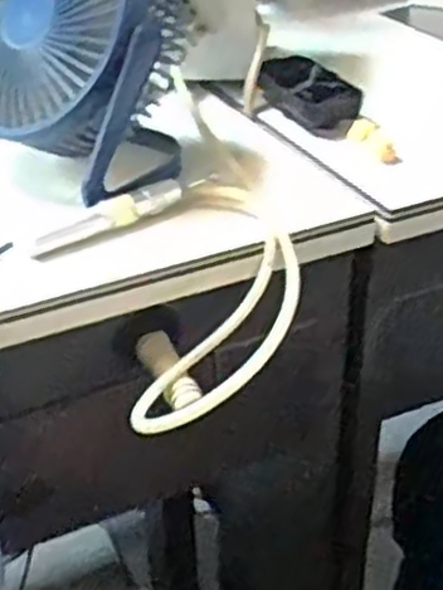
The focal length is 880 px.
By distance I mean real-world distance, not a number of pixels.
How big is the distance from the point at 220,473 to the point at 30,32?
0.514m

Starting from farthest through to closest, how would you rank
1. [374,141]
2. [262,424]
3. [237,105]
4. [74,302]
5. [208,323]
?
[262,424], [237,105], [374,141], [208,323], [74,302]

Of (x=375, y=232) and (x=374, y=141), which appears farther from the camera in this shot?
(x=374, y=141)

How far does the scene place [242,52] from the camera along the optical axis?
0.738 m

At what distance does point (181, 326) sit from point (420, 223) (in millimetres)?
175

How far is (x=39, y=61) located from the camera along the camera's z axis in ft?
1.850

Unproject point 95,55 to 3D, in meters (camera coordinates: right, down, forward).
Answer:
(-0.079, -0.149, 0.542)

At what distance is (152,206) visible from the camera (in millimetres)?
564

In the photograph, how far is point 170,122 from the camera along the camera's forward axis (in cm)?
76.6

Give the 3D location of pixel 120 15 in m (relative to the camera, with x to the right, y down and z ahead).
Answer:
(-0.062, -0.170, 0.532)

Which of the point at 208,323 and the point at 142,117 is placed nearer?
the point at 208,323

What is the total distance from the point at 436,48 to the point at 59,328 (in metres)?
0.522

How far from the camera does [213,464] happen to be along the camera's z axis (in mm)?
910

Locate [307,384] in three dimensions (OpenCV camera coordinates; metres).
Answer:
(0.083, 0.086, 0.858)

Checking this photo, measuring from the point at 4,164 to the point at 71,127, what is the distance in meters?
0.089

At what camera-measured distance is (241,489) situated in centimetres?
92.8

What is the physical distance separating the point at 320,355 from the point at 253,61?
0.912 feet

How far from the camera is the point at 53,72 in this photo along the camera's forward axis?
0.557 metres

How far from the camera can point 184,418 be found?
0.464 m

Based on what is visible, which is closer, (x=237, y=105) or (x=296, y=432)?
(x=237, y=105)

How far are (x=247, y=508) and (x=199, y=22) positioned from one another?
0.501 m

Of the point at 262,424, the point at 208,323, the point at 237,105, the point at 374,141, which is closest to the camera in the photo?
the point at 208,323

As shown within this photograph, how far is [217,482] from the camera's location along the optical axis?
0.921 meters
